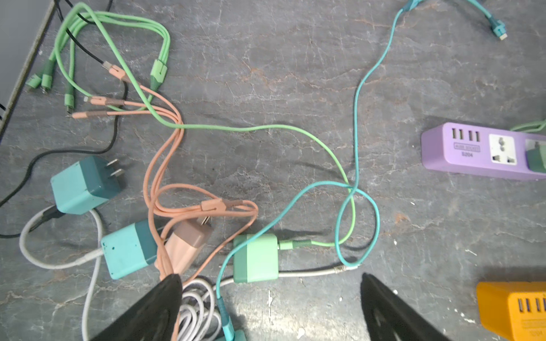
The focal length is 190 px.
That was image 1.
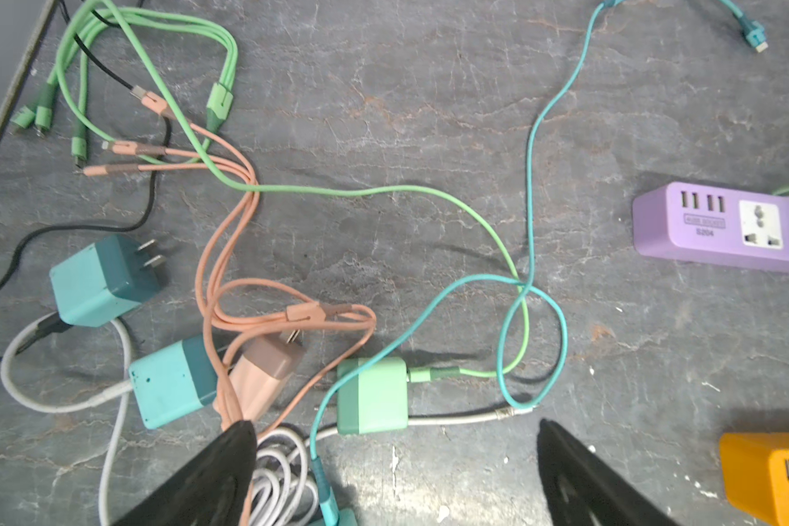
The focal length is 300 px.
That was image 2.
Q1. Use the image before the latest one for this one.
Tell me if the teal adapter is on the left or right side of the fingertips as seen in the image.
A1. left

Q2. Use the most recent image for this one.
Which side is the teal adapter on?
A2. left

